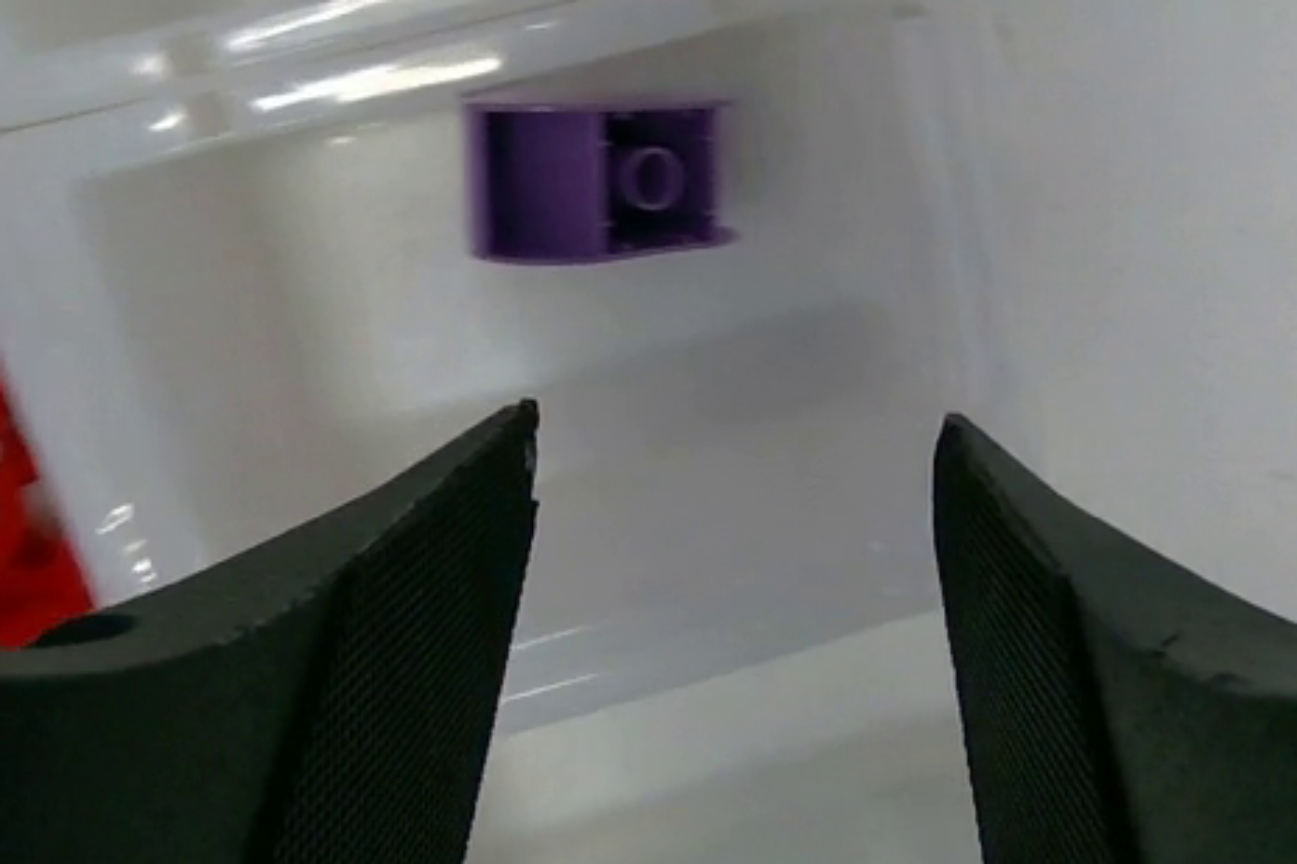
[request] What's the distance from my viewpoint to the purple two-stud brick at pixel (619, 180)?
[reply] Approx. 9 inches.
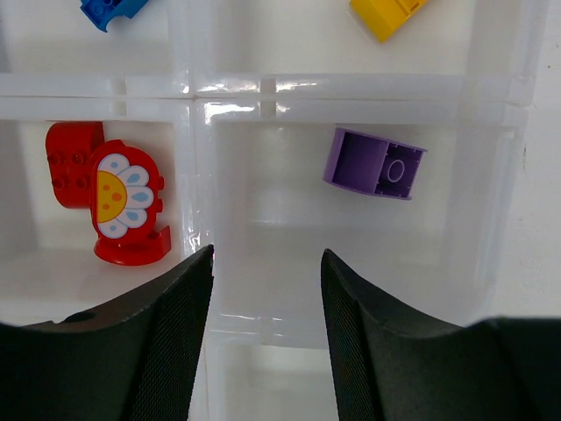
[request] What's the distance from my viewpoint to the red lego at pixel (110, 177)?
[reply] Approx. 8 inches.
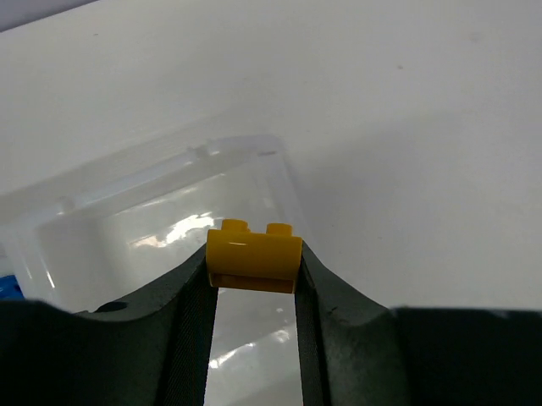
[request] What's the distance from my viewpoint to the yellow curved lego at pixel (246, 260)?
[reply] Approx. 5 inches.
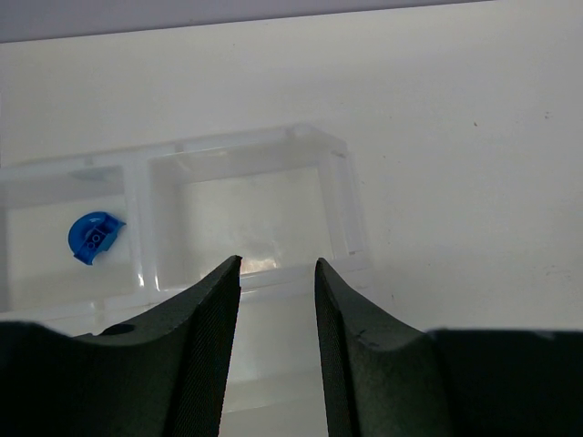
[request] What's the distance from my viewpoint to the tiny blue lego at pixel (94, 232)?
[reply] Approx. 13 inches.
